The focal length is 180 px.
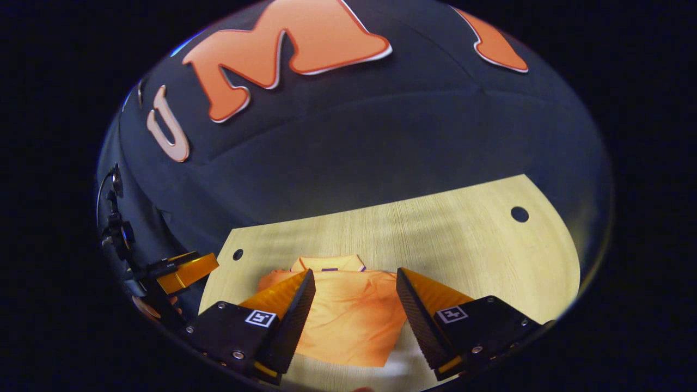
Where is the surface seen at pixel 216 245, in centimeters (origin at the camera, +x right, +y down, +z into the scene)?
(-64.8, 24.5, 64.1)

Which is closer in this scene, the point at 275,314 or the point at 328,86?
the point at 275,314

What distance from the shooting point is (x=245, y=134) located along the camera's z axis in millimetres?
279

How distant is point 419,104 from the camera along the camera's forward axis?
0.734 ft

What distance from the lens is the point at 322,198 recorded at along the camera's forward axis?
0.447 m

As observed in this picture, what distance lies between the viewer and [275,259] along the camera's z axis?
16.43 inches

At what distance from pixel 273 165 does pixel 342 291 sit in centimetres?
32.9

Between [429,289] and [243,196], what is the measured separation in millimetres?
520

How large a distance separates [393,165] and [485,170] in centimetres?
25.2

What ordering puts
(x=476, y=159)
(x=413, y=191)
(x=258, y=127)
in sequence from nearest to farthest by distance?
(x=258, y=127) → (x=476, y=159) → (x=413, y=191)

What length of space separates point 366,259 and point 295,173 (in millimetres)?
262

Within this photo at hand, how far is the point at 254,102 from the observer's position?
222 millimetres

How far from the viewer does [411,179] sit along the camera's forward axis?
0.376m

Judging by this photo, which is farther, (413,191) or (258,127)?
(413,191)

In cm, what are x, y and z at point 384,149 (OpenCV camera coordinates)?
(6.7, -11.0, 31.1)

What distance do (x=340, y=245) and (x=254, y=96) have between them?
0.398m

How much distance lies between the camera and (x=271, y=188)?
416 mm

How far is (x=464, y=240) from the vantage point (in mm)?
292

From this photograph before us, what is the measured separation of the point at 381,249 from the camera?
1.158 feet

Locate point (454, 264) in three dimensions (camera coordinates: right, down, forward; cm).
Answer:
(19.7, 13.5, 26.1)

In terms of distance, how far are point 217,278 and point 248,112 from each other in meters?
0.567

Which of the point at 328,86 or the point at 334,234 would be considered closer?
the point at 328,86

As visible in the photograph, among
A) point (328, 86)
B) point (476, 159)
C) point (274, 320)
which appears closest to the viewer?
point (274, 320)
